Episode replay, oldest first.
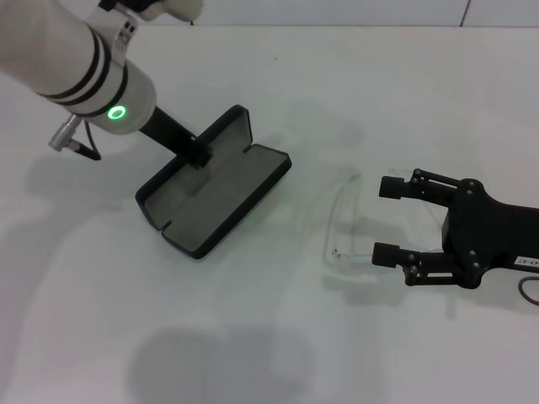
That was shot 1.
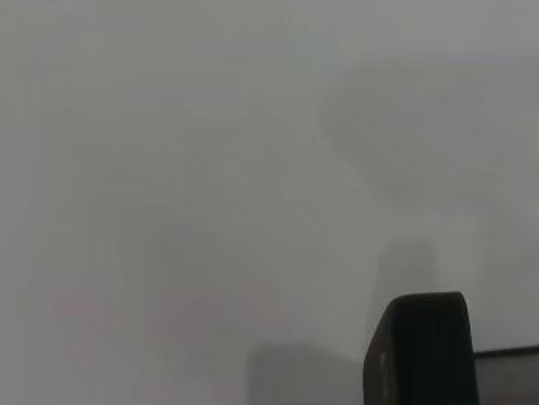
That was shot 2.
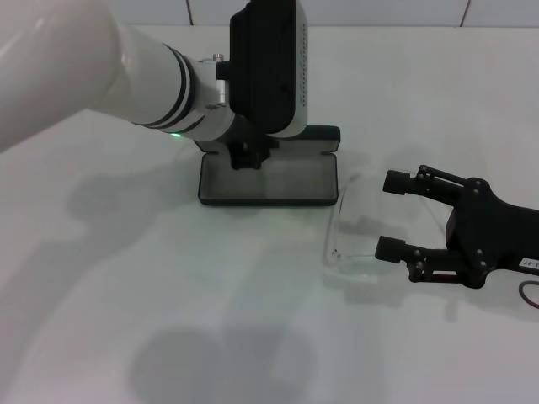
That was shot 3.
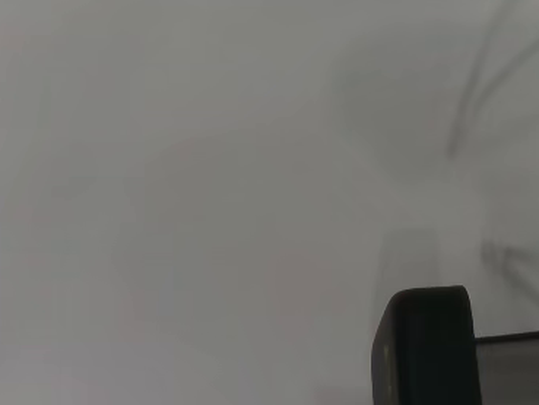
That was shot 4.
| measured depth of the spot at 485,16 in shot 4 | 31.4 cm |
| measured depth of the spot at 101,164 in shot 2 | 30.7 cm |
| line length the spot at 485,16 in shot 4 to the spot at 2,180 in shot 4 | 22.3 cm |
